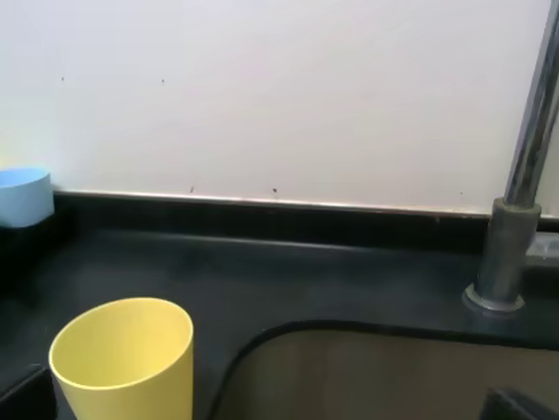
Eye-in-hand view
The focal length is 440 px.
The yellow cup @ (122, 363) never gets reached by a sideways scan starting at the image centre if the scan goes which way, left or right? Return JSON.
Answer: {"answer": "right"}
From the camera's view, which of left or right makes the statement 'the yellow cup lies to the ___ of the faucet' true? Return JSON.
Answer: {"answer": "left"}
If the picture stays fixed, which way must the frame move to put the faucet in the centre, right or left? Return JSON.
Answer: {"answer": "right"}
